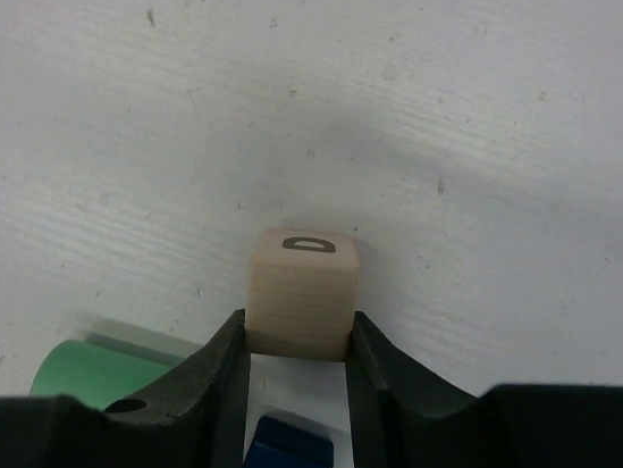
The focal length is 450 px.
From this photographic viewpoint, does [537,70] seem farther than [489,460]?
Yes

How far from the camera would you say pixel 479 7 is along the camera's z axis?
13.6cm

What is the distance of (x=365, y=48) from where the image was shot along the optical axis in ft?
0.458

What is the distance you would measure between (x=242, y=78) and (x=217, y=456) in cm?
11.0

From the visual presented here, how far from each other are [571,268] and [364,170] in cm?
7.7

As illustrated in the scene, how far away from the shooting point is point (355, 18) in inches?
5.45

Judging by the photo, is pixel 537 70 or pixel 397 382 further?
pixel 537 70

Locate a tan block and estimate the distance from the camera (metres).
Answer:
[301,292], 0.123 metres

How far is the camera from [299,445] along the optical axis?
0.156m

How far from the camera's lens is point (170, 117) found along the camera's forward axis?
0.146 meters

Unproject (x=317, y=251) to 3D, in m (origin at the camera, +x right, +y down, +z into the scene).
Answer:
(0.002, 0.005, 0.132)

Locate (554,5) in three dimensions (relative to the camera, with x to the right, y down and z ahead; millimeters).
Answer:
(72, -68, 135)

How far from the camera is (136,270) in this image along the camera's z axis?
157 millimetres

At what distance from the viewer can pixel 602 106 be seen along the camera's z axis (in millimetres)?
139

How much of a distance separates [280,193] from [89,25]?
0.080m

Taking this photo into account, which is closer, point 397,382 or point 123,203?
point 397,382

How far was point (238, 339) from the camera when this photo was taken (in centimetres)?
11.5

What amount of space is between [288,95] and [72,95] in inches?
2.82
